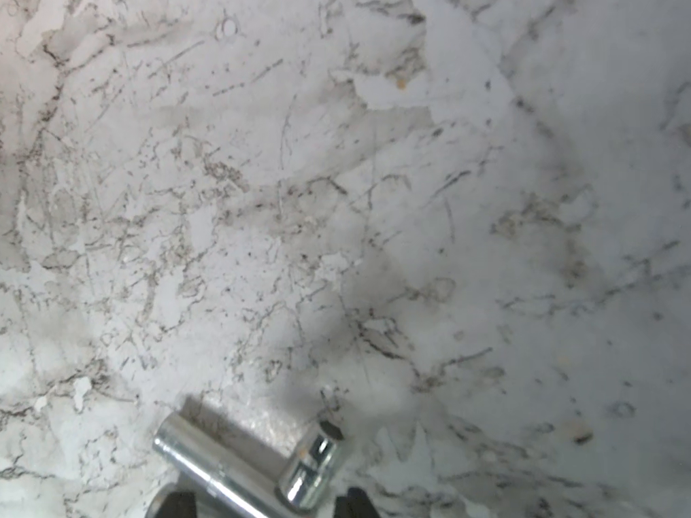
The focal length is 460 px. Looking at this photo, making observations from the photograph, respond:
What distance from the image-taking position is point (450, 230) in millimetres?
112

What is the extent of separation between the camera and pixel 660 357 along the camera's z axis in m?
0.106

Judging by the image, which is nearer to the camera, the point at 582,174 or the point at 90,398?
the point at 582,174

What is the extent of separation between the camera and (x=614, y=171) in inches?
4.14

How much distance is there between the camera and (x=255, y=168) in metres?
0.120

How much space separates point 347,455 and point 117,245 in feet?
0.287

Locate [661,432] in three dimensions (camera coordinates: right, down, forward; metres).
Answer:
(0.063, 0.033, 0.107)

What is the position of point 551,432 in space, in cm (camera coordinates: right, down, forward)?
(4.4, 3.6, 11.1)

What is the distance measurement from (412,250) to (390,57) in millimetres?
43

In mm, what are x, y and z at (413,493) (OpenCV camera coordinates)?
(16, 55, 118)

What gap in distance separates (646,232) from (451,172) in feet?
0.128

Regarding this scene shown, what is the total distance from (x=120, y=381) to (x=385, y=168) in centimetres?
10.0

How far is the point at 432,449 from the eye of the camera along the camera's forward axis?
0.382 ft

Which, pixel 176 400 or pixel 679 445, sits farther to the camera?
pixel 176 400

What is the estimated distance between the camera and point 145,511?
0.446ft

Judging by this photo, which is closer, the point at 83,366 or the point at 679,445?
the point at 679,445

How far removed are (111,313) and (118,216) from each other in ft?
0.094

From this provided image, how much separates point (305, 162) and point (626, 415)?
0.088 metres

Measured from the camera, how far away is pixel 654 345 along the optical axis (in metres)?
0.106

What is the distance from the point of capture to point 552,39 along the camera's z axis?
105 mm

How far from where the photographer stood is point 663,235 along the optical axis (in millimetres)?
104
